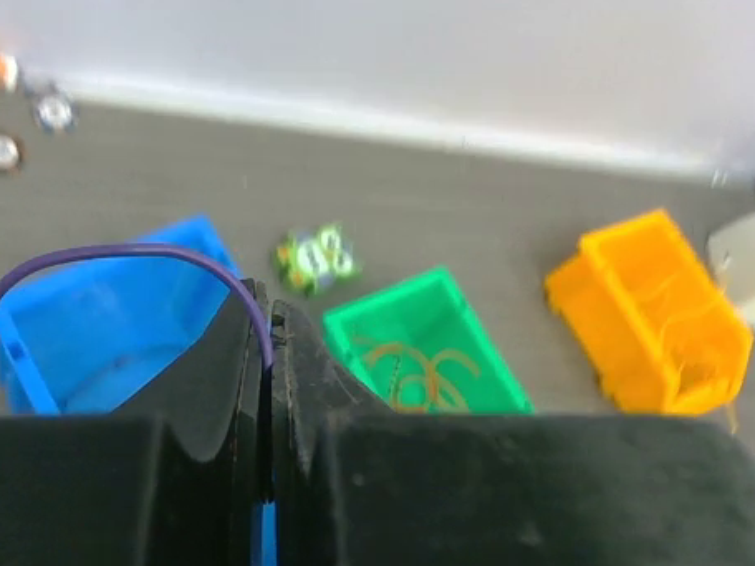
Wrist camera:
What horizontal direction, left or right, takes the orange bin seen at (636, 350) to the green bin seen at (408, 338) in this picture?
Left
Is the orange bin seen at (636, 350) narrow enough to go between the gripper's fingers at their full opening of 20 cm? Yes or no?
Yes
